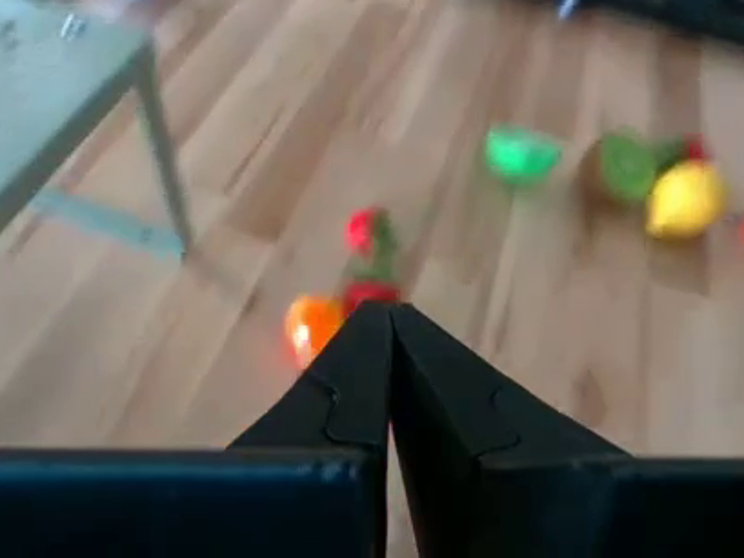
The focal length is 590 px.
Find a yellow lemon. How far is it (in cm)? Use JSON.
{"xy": [686, 195], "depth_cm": 37.1}
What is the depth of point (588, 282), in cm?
36.4
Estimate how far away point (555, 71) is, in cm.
49.4
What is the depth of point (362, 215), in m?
0.367
